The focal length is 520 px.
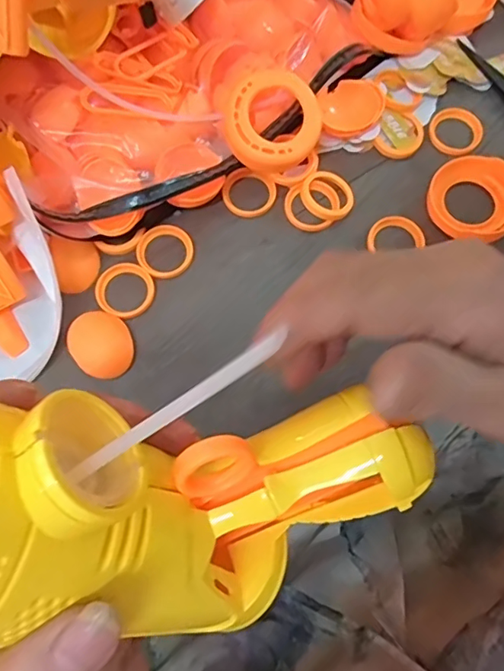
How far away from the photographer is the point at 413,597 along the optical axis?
0.275 metres

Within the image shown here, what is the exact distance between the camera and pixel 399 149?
0.350 meters

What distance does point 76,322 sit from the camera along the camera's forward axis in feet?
1.023

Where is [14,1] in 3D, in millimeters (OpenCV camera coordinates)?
(-99, -140, 217)

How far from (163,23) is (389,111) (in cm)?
15.9

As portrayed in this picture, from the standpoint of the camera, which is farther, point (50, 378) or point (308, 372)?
point (50, 378)

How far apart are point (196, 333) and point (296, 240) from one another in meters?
0.089

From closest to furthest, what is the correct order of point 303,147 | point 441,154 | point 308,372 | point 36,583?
point 36,583 → point 308,372 → point 303,147 → point 441,154

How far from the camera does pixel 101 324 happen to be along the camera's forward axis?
31.2cm

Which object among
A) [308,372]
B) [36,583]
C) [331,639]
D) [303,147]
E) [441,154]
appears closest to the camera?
[36,583]

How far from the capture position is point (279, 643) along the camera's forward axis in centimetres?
32.0

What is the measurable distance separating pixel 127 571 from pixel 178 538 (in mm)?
19

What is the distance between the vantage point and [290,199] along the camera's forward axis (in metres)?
0.341

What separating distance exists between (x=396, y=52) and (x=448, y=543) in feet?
1.067

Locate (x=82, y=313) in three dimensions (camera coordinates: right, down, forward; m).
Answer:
(-0.102, -0.013, 0.315)

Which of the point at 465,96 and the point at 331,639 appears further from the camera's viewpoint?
the point at 465,96

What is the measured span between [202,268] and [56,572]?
0.753ft

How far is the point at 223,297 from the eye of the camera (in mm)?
323

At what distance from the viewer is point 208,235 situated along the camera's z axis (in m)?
0.336

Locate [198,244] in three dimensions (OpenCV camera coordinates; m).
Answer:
(-0.034, -0.058, 0.333)

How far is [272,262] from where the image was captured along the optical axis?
0.330 m

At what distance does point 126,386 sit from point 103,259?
85mm

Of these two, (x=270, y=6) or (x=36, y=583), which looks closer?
(x=36, y=583)
